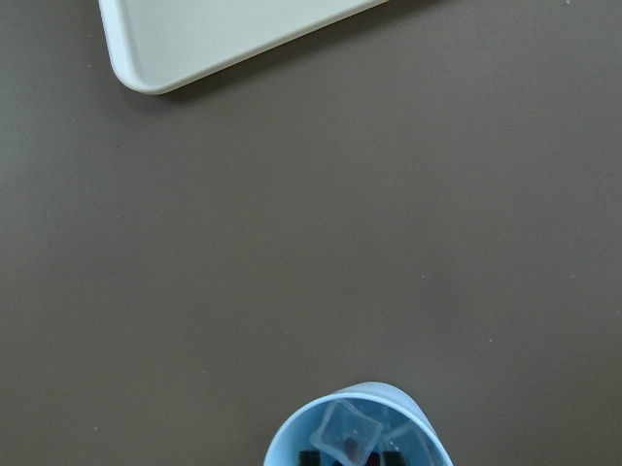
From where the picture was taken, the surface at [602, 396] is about 22.7 centimetres away.
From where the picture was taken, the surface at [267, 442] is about 26.1 centimetres away.
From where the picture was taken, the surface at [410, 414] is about 19.2 centimetres away.
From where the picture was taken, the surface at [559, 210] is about 24.4 centimetres away.
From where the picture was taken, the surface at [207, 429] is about 27.0 centimetres away.
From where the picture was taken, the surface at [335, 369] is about 25.8 centimetres away.
